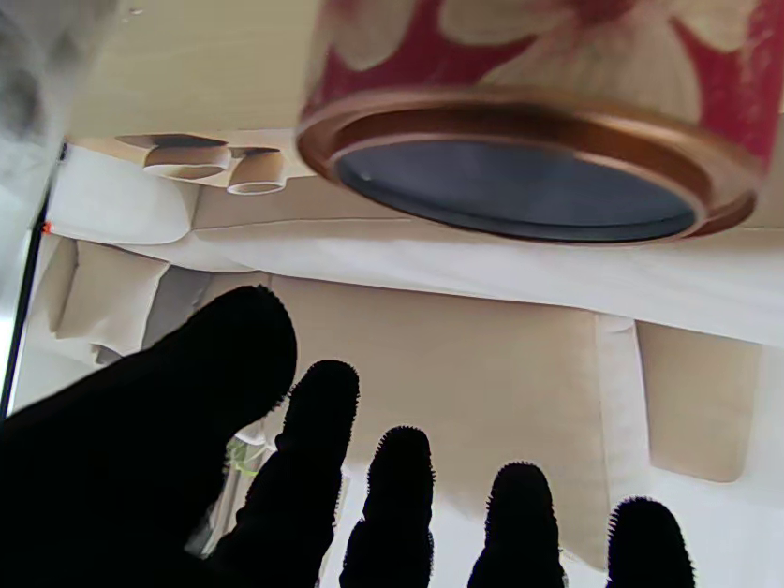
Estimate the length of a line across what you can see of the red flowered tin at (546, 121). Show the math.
Real span ≈ 8.1 cm
Edge pixels: (301, 121), (776, 121)
Apparent span = 776 - 301 = 475 px
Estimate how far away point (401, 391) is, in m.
0.559
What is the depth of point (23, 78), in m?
0.192
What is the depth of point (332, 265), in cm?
62.2
